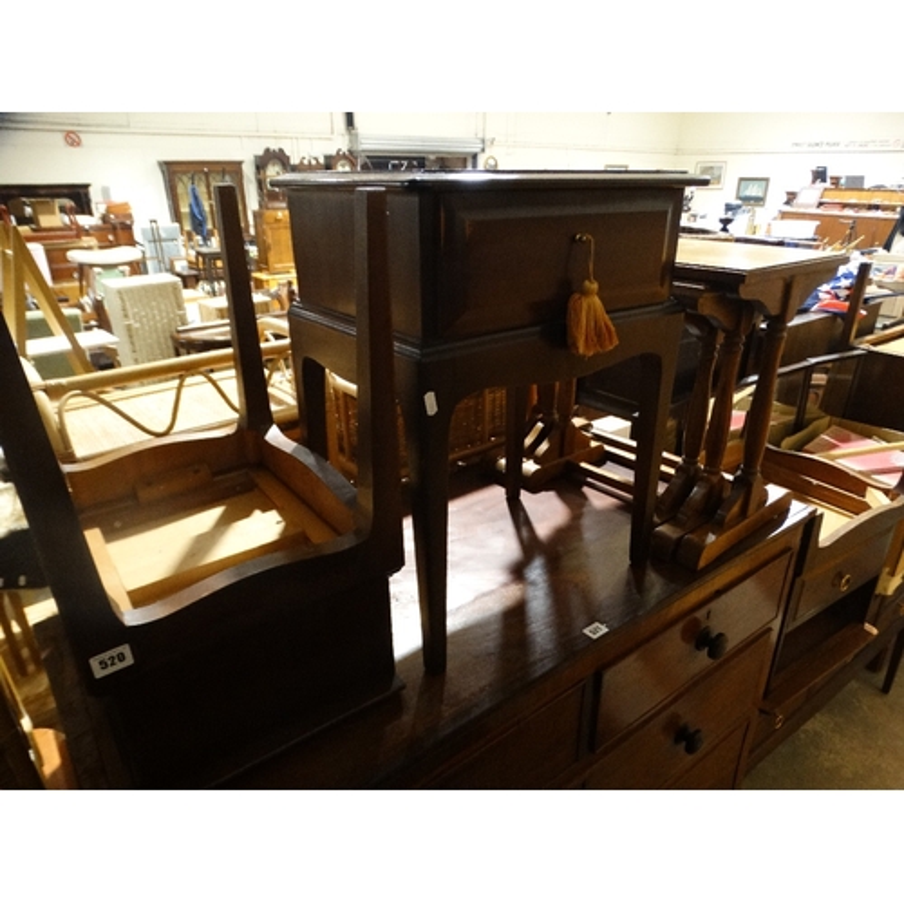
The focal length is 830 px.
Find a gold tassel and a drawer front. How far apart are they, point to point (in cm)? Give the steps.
Gold tassel: pixel (590, 317), depth ≈ 85.4 cm
Drawer front: pixel (684, 651), depth ≈ 111.0 cm
Offset across the image ≈ 43.8 cm
Depth offset = 111.0 - 85.4 = 25.6 cm
Straight-line distance = sqrt(offset across the image^2 + depth offset^2) = sqrt(43.8^2 + 25.6^2) = 50.7 cm
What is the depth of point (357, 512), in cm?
83.2
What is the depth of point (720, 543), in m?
1.10
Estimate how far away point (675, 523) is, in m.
1.11
